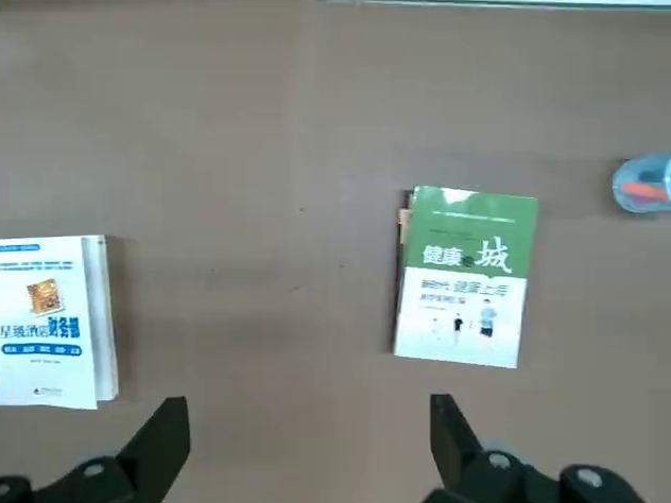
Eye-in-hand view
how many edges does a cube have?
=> a cube has 12 edges.
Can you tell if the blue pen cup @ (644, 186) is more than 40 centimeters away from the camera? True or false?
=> true
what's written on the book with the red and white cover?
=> there's no red and white cover here, but there is a green and white one with chinese writing on it.
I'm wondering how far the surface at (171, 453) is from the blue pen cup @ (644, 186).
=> approx. 66.2 centimeters
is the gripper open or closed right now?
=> it's open, with a wide gap between the two black fingers.
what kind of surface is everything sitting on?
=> a plain brownish-grey flat surface
